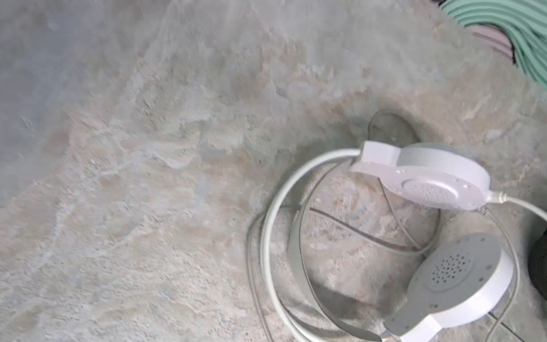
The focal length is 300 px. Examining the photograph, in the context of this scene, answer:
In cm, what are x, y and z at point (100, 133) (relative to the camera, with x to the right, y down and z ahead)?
(-14.2, -2.7, 27.5)

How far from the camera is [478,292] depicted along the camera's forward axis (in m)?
0.217

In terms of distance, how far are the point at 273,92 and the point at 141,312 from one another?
8.87 inches

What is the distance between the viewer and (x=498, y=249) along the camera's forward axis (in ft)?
0.765

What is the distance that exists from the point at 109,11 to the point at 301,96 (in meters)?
0.186

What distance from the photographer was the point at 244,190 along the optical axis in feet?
0.951

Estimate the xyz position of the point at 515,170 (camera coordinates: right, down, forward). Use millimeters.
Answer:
(343, -1, 386)

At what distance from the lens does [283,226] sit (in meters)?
0.290

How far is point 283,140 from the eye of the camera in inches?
12.32

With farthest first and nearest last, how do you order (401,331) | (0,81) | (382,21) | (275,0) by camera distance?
(382,21) → (275,0) → (0,81) → (401,331)

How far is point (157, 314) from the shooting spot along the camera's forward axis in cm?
24.7

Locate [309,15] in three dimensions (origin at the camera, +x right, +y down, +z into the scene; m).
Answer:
(0.044, -0.163, 0.361)

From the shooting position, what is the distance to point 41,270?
24.0cm

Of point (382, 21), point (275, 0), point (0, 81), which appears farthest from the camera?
point (382, 21)

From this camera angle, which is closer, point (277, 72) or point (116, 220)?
point (116, 220)

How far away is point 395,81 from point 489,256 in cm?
22.1

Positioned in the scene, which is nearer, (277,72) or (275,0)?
(277,72)

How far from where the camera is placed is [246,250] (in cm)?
27.6

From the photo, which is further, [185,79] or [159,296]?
[185,79]

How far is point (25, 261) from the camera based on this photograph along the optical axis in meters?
0.239

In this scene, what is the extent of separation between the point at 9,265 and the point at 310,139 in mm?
264

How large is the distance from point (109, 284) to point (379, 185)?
272mm

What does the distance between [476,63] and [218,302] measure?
45.1 centimetres
